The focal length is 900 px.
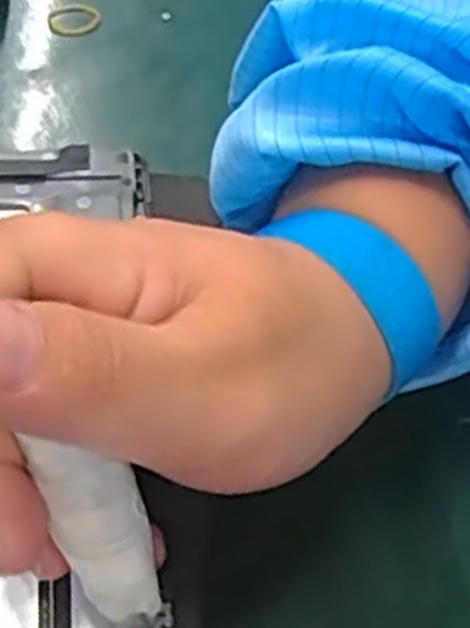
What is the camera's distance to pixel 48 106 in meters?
0.336

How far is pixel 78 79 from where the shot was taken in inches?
13.73

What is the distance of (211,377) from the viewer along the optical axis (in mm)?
168

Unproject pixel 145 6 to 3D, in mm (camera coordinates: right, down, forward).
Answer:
(-38, -130, 379)

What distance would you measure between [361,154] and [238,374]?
7.7 cm

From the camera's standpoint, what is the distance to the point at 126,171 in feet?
0.945

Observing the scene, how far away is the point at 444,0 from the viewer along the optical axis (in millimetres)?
241

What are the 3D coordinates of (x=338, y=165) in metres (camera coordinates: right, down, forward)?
(0.026, -0.037, 0.225)

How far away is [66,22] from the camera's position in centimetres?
36.4

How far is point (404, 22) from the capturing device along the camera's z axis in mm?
232

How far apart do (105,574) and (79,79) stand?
220 millimetres

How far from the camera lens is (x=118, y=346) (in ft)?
0.528

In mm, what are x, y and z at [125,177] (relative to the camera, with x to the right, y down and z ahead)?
(-35, -44, 287)

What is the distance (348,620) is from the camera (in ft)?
0.786
